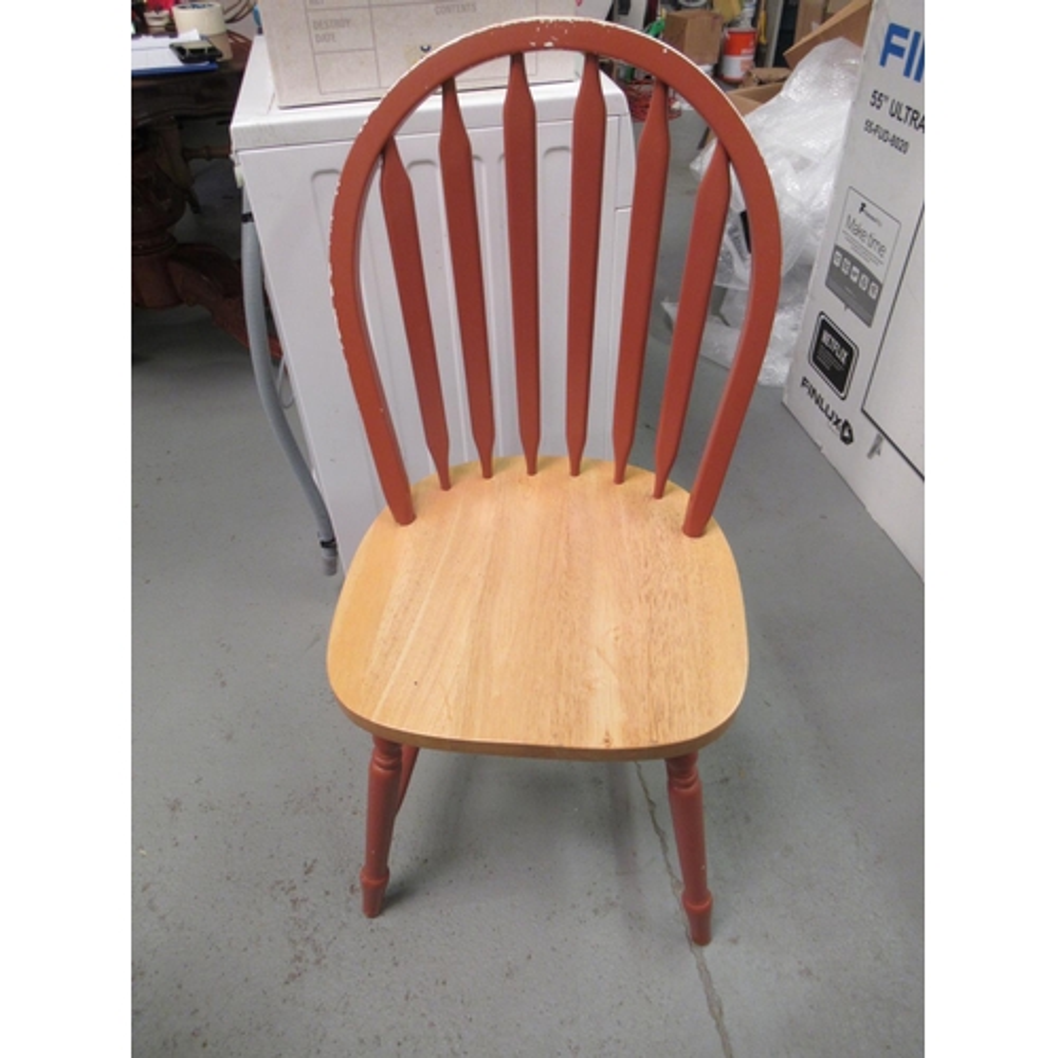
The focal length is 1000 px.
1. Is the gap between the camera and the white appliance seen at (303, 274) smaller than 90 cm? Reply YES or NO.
NO.
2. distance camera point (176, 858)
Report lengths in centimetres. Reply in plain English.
In camera coordinates, point (176, 858) has a depth of 124.4 cm.
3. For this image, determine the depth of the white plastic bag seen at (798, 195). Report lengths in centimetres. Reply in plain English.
The white plastic bag seen at (798, 195) is at a depth of 179.7 cm.
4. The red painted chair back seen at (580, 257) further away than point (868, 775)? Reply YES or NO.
NO.
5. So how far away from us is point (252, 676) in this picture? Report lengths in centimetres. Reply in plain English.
From the viewpoint of this photo, point (252, 676) is 142.4 cm away.
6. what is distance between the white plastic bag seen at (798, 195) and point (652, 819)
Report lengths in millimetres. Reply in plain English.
Measured point to point, the white plastic bag seen at (798, 195) and point (652, 819) are 1147 mm apart.
